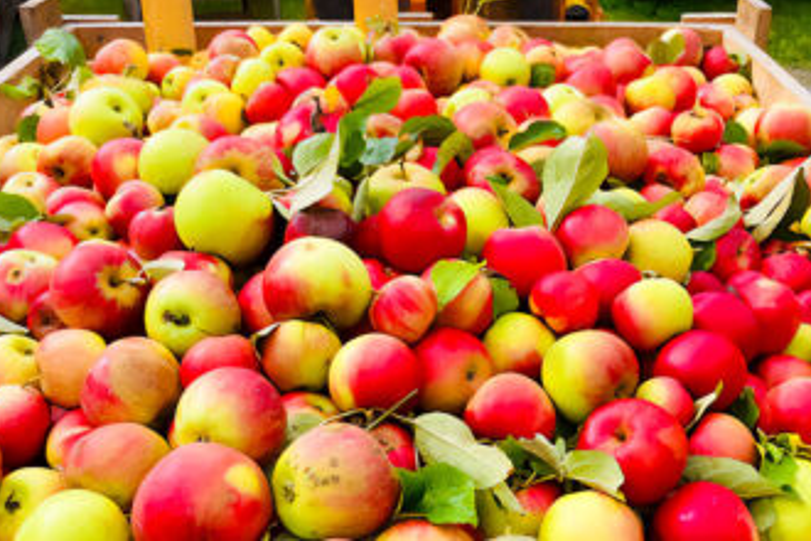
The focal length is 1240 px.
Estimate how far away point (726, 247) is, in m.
1.082
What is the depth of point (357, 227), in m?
1.036
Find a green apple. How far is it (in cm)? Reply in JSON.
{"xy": [224, 217], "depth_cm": 100.1}
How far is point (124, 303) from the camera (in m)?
0.961
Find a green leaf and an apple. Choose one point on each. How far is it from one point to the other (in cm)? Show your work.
Green leaf: pixel (731, 475), depth ≈ 85.0 cm
Apple: pixel (232, 414), depth ≈ 83.7 cm
Difference across the image ≈ 34.1 cm
Depth difference = 85.0 − 83.7 = 1.3 cm
Total distance = √(difference across the image² + depth difference²) = √(34.1² + 1.3²) = 34.1 cm
